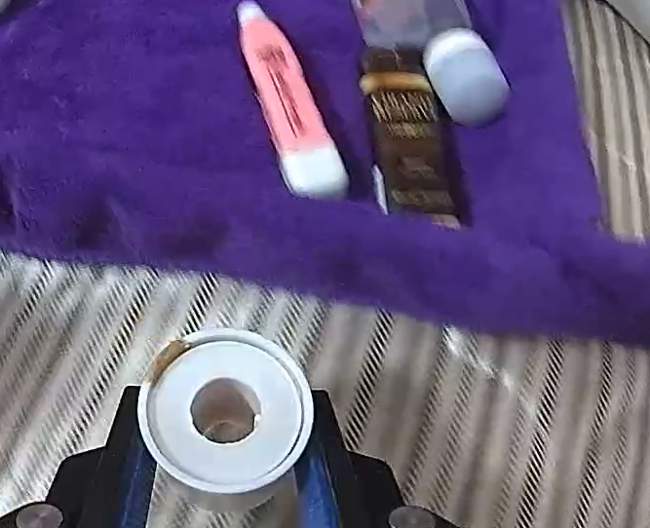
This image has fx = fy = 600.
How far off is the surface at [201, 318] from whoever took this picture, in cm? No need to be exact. 15 cm.
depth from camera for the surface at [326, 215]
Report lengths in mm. 128 mm.
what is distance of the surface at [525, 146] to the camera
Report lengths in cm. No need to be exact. 16 cm.
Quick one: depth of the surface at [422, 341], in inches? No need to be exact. 6 in.
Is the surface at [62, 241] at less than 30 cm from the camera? Yes.
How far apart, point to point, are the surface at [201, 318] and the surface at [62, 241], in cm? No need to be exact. 4 cm.
